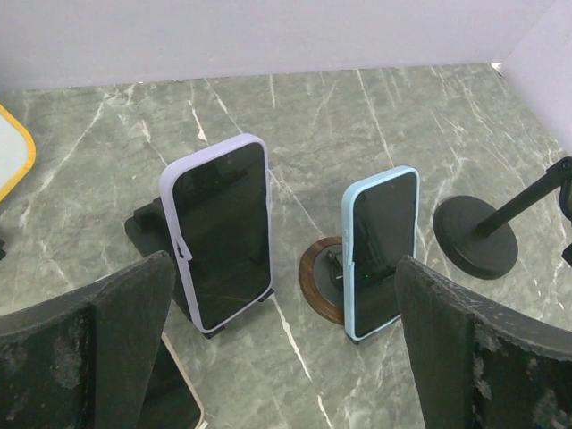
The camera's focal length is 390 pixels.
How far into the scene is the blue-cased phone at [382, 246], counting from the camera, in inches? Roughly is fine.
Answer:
12 inches
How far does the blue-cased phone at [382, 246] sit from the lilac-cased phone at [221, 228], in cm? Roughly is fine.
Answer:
14 centimeters
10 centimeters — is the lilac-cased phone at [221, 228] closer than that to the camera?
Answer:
Nope
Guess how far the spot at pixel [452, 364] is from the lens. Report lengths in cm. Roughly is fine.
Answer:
9 centimeters
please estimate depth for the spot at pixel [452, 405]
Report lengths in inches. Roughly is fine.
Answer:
4 inches
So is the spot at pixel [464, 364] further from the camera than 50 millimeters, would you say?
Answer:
Yep
